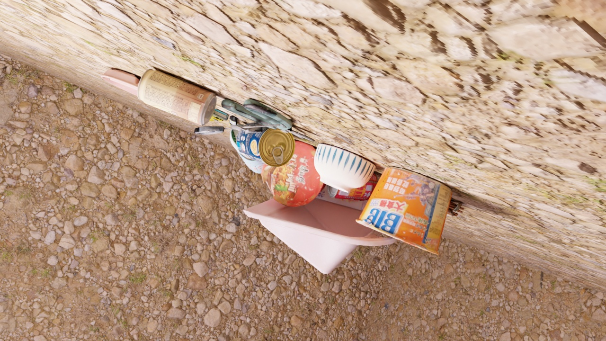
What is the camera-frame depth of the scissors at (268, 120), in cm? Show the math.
Edge pixels: (226, 99), (313, 142)
Real size across the view ≈ 15.6 cm
Size in the image = sqrt((313 - 226)^2 + (142 - 99)^2) = 97 px
Focal length ≈ 430 px
Depth = focal length * real size / size in the image = 430 * 15.6 / 97 = 69.2 cm
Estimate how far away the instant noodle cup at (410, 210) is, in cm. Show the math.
Edge pixels: (370, 195), (444, 224)
Real size across the view ≈ 13.8 cm
Size in the image = sqrt((444 - 370)^2 + (224 - 195)^2) = 79 px
Depth = focal length * real size / size in the image = 430 * 13.8 / 79 = 75.1 cm
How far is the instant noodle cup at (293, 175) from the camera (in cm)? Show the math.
Edge pixels: (268, 188), (315, 149)
Real size across the view ≈ 13.4 cm
Size in the image = sqrt((315 - 268)^2 + (188 - 149)^2) = 61 px
Depth = focal length * real size / size in the image = 430 * 13.4 / 61 = 94.5 cm
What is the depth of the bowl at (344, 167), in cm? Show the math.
Edge pixels: (314, 154), (371, 177)
Real size across the view ≈ 11.5 cm
Size in the image = sqrt((371 - 314)^2 + (177 - 154)^2) = 61 px
Depth = focal length * real size / size in the image = 430 * 11.5 / 61 = 81.1 cm
